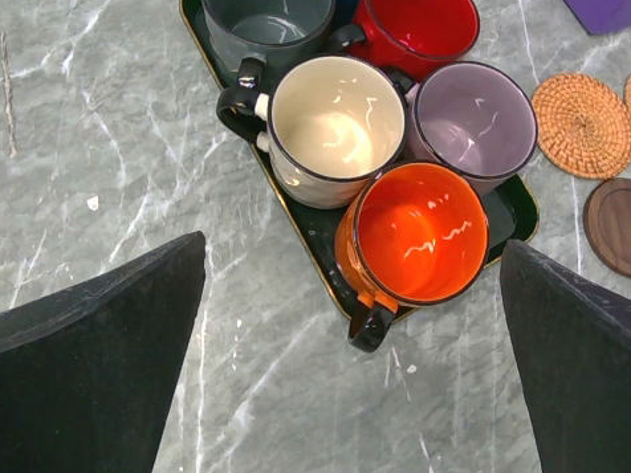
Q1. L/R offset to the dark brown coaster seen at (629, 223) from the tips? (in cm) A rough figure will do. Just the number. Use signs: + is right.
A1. 23

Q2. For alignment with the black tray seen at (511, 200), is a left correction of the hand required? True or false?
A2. false

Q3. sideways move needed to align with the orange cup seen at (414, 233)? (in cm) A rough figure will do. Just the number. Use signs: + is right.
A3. 4

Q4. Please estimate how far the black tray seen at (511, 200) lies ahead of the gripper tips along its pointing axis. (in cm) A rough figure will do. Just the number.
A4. 19

